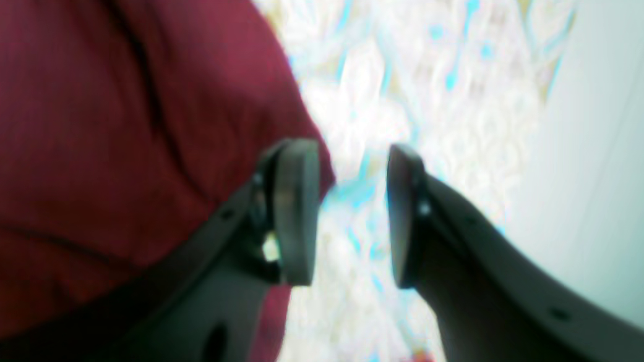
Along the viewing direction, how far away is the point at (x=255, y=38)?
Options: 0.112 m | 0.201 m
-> 0.201 m
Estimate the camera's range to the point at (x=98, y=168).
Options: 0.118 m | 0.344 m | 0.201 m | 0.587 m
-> 0.201 m
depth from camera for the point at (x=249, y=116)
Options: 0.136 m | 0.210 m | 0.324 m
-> 0.210 m
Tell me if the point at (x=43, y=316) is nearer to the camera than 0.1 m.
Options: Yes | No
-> No
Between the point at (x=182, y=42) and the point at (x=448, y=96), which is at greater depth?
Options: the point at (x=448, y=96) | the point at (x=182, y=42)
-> the point at (x=448, y=96)
